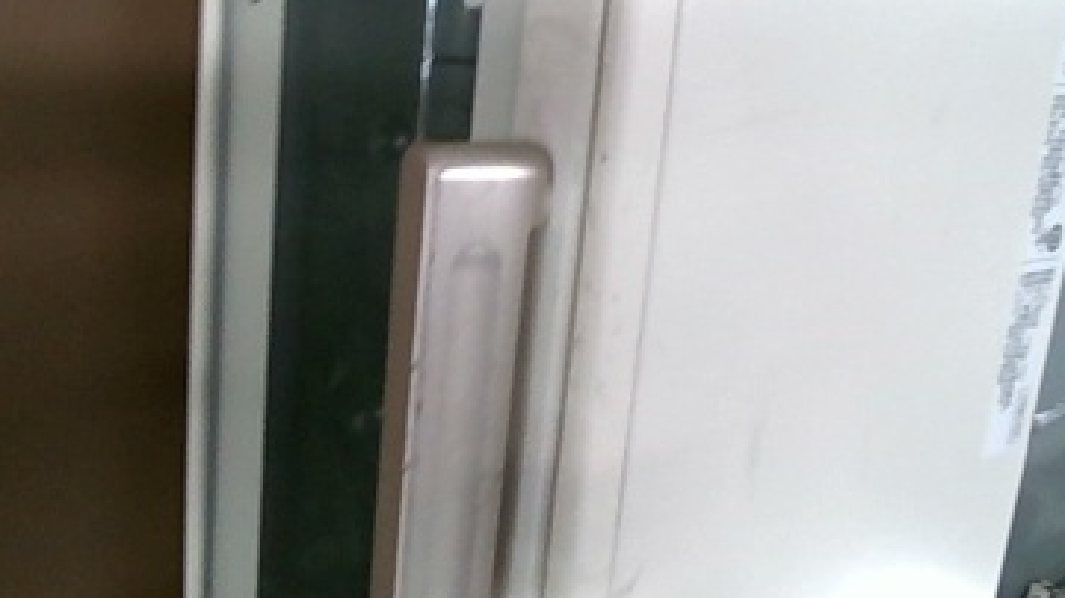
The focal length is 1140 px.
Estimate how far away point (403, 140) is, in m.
0.265
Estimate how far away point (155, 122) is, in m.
0.361
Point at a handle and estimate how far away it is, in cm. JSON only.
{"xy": [477, 202], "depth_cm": 21.2}
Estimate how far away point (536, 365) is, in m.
0.225
